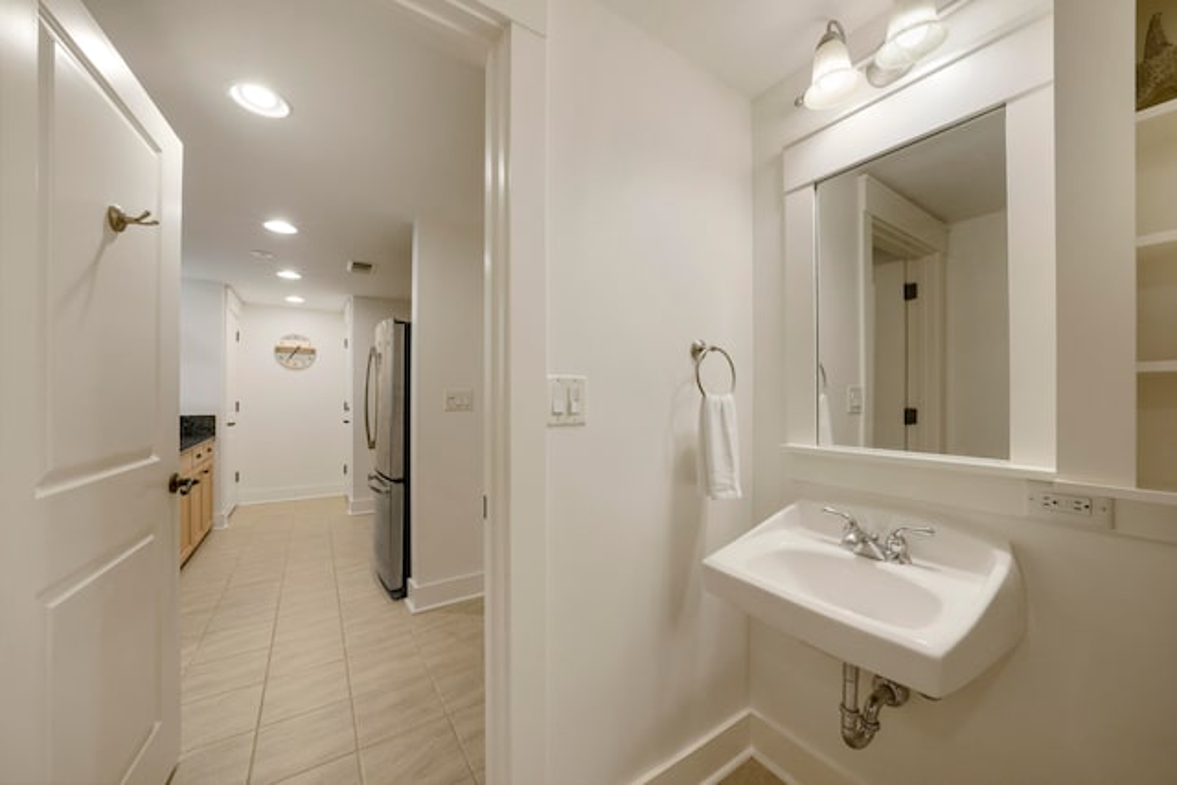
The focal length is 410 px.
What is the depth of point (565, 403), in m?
1.113
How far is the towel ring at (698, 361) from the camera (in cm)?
139.4
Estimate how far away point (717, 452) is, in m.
1.309
